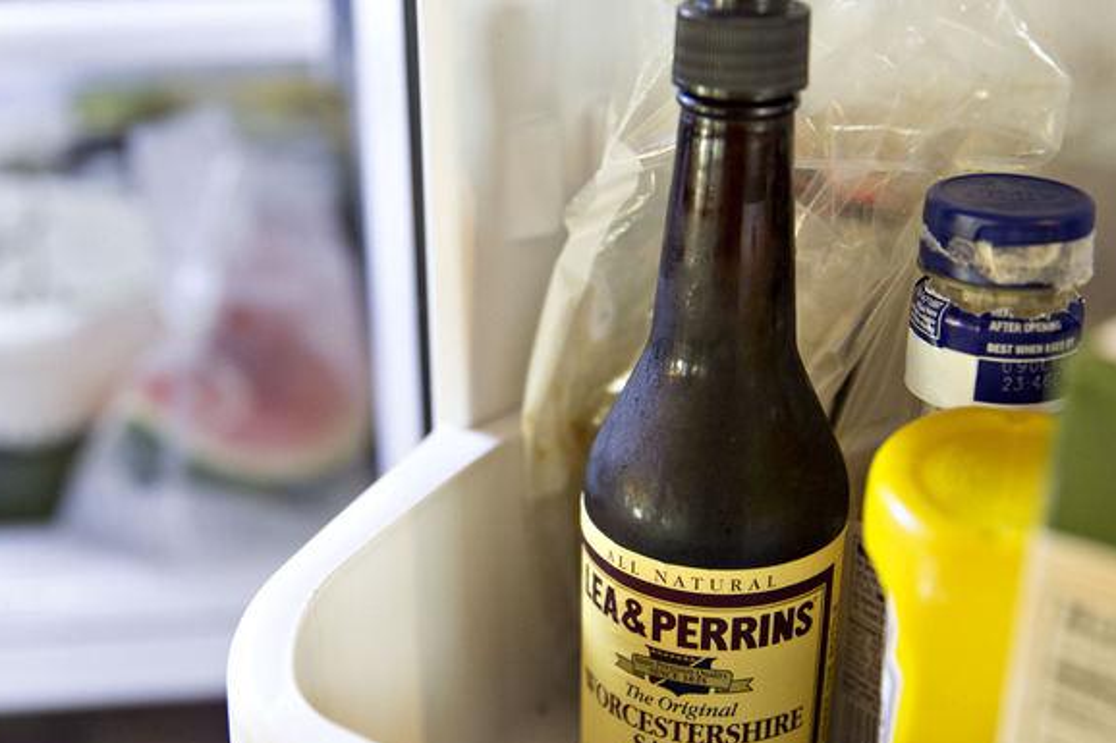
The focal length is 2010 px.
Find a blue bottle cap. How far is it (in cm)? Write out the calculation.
Location: (999, 219)
Edge pixels: (920, 236), (1091, 201)
Span in pixels = sqrt((1091 - 920)^2 + (236 - 201)^2) = 175 px
True span: about 4.5 cm
Distance = focal length * true span / span in pixels = 2010 * 4.5 / 175 = 51.7 cm
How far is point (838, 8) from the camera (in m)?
0.57
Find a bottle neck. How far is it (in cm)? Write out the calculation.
Location: (730, 230)
Edge pixels: (725, 352), (736, 103)
Span in pixels = sqrt((736 - 725)^2 + (352 - 103)^2) = 249 px
True span: about 6.7 cm
Distance = focal length * true span / span in pixels = 2010 * 6.7 / 249 = 54.1 cm
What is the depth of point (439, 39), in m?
0.57
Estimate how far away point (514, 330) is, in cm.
61.3
